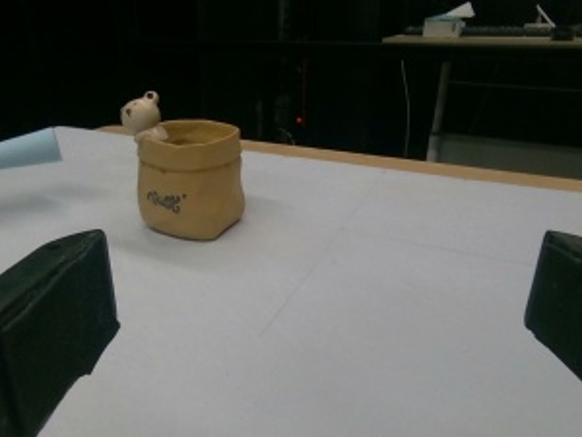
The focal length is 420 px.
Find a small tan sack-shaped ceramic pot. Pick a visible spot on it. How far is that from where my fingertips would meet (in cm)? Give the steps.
Where the fingertips would meet: pixel (317, 257), depth: about 11.2 cm
Small tan sack-shaped ceramic pot: pixel (189, 175), depth: about 29.7 cm
Ahead = object depth - fingertip depth = 29.7 - 11.2 = 18.5 cm
Right of the fingertips: about -7.6 cm
Down from the fingertips: about -4.7 cm
Total distance = sqrt(ahead^2 + right^2 + down^2) = sqrt(18.5^2 + (-7.6)^2 + (-4.7)^2) = 20.5 cm
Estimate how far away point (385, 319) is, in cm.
23.7
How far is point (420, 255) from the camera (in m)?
0.296
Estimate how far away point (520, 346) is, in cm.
21.5
